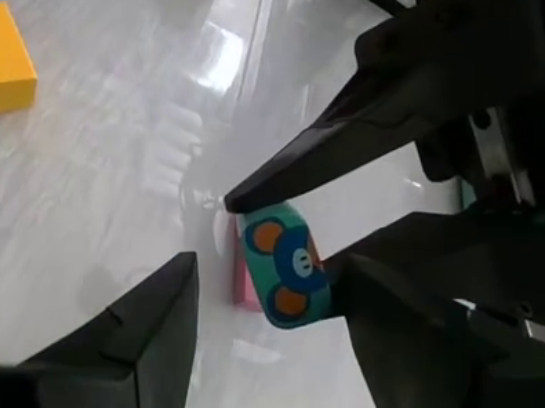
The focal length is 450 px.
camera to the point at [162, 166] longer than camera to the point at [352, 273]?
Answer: yes
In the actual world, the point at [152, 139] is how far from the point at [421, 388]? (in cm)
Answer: 27.9
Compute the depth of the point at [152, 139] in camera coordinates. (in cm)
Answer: 31.7
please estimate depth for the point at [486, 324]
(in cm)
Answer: 7.2
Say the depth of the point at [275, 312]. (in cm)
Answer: 10.1
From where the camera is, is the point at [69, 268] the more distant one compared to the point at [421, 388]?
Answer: yes
